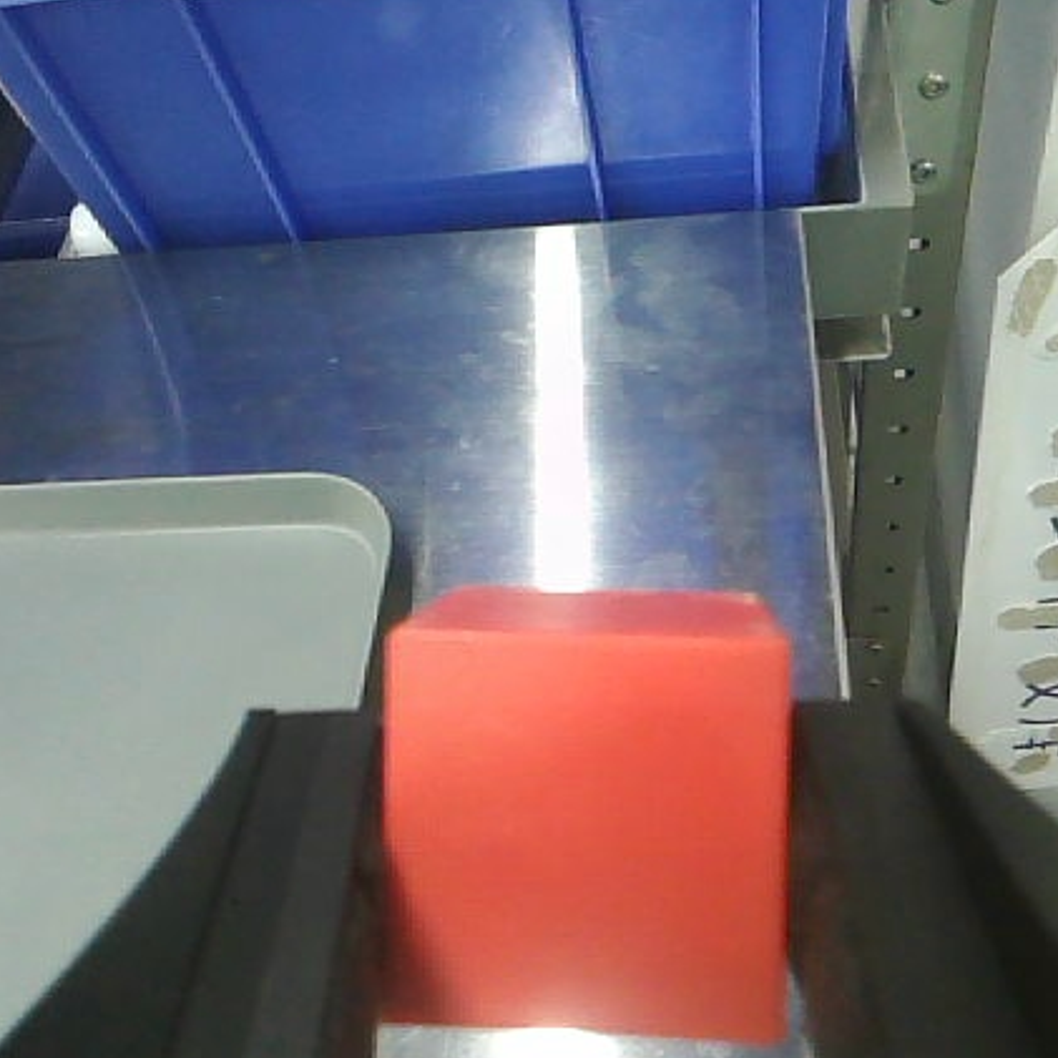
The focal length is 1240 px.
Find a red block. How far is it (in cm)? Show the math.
Location: (589, 800)
Edge pixels: (384, 813), (784, 816)
Apparent size = √((784 - 384)² + (816 - 813)²) = 400 px
Real size ≈ 3.3 cm
Depth = focal length · real size / apparent size = 1240 · 3.3 / 400 = 10.2 cm
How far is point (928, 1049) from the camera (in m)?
0.079
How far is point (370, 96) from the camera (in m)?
0.471
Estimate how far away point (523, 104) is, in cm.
47.3
